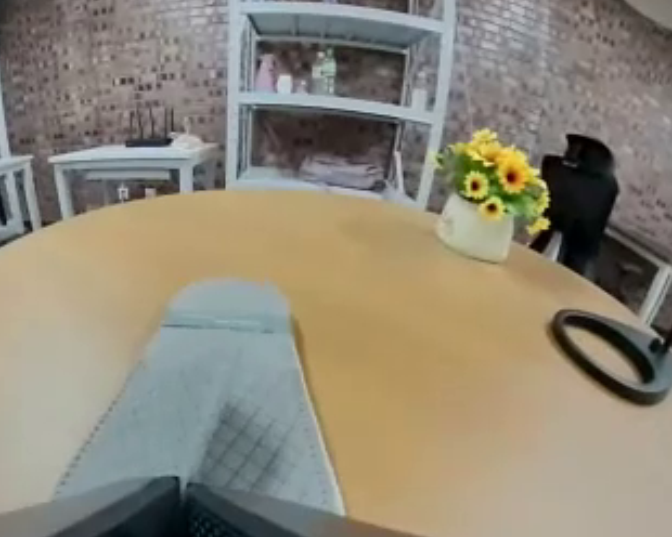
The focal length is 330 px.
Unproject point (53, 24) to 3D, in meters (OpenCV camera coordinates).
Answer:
(-1.949, -2.143, 1.701)

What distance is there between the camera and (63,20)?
1.713 metres

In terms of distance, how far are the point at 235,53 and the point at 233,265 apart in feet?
5.066

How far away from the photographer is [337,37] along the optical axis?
2018mm

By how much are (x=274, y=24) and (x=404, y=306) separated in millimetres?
1980

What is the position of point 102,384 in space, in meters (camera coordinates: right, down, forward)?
(-0.149, 0.077, 0.170)

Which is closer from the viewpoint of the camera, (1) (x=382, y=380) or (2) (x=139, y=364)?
(2) (x=139, y=364)

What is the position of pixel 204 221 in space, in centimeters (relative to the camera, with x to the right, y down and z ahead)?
(-20.7, -8.2, 51.3)

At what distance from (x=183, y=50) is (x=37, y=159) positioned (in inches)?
65.77

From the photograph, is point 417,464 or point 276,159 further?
point 276,159

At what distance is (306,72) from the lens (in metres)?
2.151

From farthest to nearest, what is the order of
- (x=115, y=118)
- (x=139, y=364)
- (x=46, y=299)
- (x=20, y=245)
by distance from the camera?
(x=115, y=118), (x=20, y=245), (x=46, y=299), (x=139, y=364)

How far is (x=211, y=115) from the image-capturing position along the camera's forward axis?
86.96 inches

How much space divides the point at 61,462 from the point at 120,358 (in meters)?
0.096

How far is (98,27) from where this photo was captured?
71.16 inches

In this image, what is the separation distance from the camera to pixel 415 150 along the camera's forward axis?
2.425 m

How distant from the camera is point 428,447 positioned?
20.5 centimetres

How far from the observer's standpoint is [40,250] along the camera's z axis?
0.320 meters

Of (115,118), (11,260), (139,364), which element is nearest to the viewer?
(139,364)

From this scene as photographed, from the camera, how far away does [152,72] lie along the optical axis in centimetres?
202.4

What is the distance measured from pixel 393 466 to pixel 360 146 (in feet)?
7.863

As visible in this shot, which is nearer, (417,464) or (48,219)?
(417,464)

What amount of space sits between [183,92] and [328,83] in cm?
114.5
